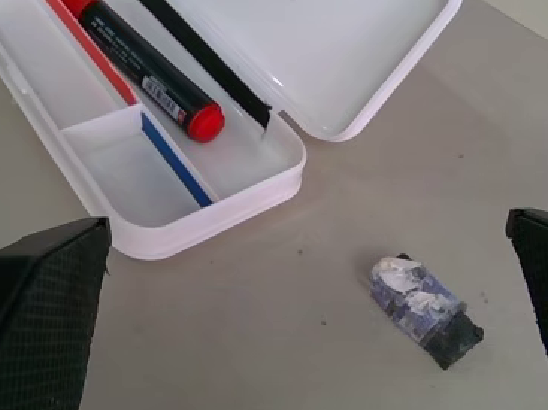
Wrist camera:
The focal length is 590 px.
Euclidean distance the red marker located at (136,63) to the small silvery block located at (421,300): 160 mm
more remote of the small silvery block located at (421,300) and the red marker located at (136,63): The red marker
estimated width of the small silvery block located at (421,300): 22 mm
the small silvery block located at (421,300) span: 42 mm
